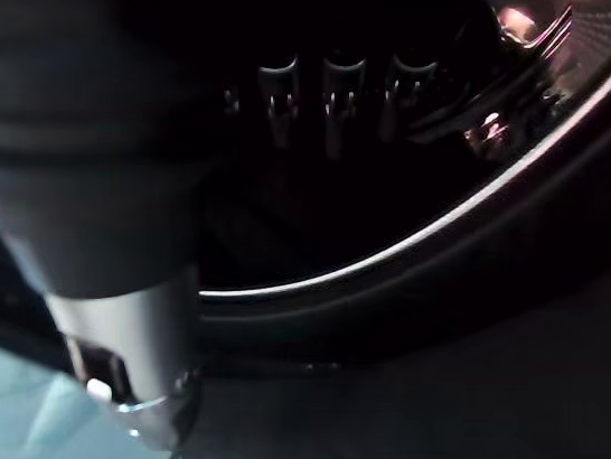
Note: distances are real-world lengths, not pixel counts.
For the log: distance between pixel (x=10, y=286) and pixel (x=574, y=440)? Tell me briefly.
Pixel (x=10, y=286) and pixel (x=574, y=440) sit about 7.1 in from each other.
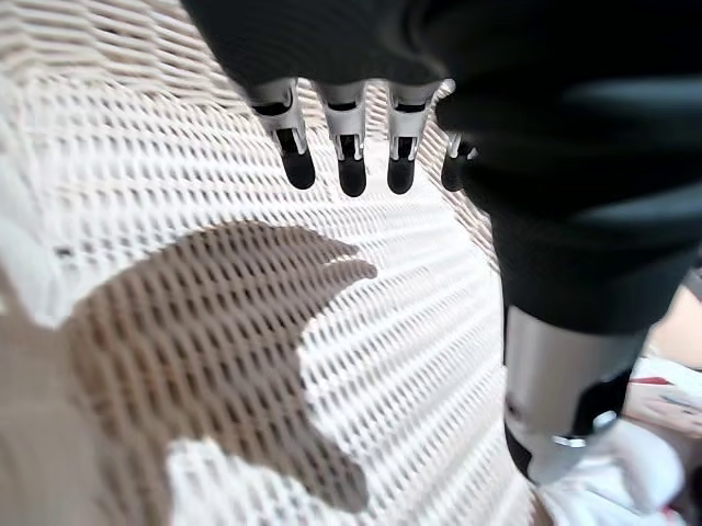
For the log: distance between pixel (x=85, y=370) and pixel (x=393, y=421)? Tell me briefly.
Pixel (x=85, y=370) and pixel (x=393, y=421) sit about 4.6 in from each other.
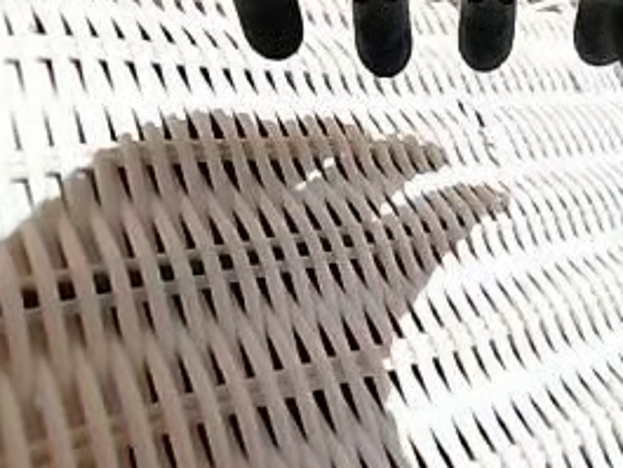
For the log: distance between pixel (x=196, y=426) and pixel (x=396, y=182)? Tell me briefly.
Pixel (x=196, y=426) and pixel (x=396, y=182) sit about 3.0 in from each other.
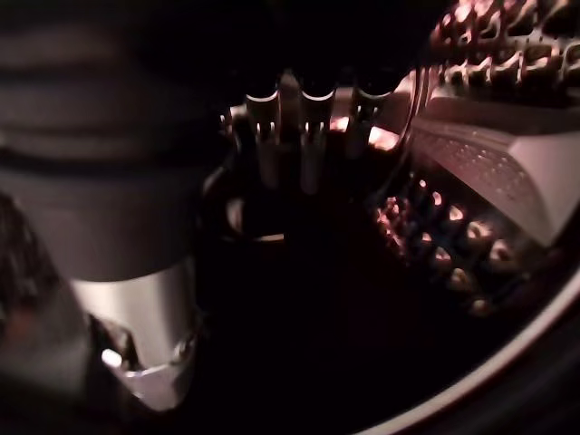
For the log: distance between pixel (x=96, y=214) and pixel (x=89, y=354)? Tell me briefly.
Pixel (x=96, y=214) and pixel (x=89, y=354) sit about 3.0 in from each other.
